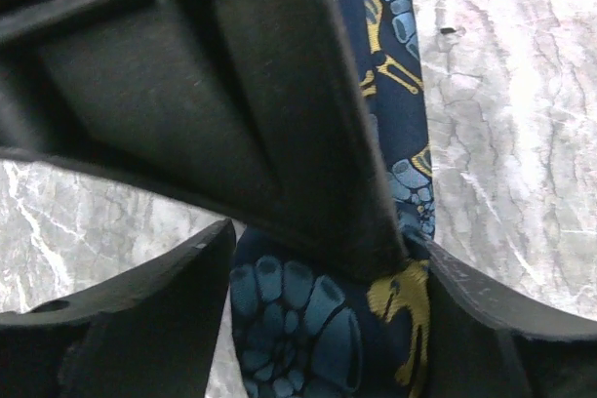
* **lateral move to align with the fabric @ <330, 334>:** 0.6 centimeters to the right
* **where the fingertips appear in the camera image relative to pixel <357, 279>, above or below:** above
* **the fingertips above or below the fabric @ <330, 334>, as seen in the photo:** above
